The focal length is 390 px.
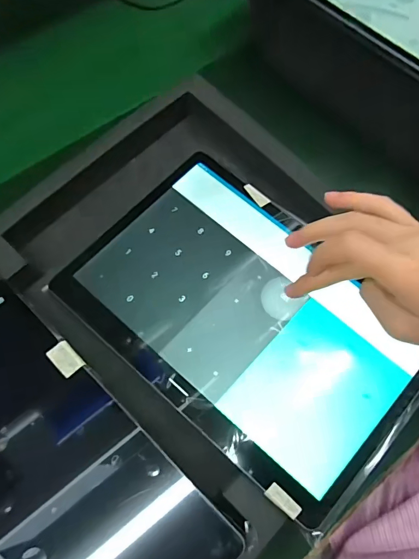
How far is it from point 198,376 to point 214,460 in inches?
2.22

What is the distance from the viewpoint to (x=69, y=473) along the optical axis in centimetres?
120.5

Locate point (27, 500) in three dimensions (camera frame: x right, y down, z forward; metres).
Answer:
(-0.507, 0.632, 1.103)

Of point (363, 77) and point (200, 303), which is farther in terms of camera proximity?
point (363, 77)

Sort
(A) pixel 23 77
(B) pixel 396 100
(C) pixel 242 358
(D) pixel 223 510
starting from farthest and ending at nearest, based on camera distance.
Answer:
(A) pixel 23 77
(B) pixel 396 100
(C) pixel 242 358
(D) pixel 223 510

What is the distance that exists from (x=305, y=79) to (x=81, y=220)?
0.767ft

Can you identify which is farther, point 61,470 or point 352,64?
point 61,470

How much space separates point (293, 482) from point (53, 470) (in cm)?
116.7

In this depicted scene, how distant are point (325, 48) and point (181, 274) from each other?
0.760 ft

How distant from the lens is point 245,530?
0.748 feet

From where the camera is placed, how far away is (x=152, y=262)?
0.311 meters

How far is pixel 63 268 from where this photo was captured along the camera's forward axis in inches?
12.49

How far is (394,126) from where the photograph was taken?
34.3 centimetres

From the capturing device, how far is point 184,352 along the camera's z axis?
27.8 centimetres

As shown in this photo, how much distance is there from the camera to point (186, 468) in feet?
0.804

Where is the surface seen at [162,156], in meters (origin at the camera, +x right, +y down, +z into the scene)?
(-0.036, -0.098, 0.354)

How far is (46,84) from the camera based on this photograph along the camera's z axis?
22.44 inches

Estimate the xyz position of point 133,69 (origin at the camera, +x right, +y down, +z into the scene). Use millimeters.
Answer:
(-100, -283, 611)

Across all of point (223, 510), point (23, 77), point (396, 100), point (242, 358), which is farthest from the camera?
point (23, 77)

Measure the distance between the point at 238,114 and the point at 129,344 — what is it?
205 mm

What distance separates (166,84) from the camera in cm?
62.5

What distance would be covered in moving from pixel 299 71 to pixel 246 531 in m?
0.377

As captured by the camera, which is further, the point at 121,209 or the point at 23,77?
the point at 23,77
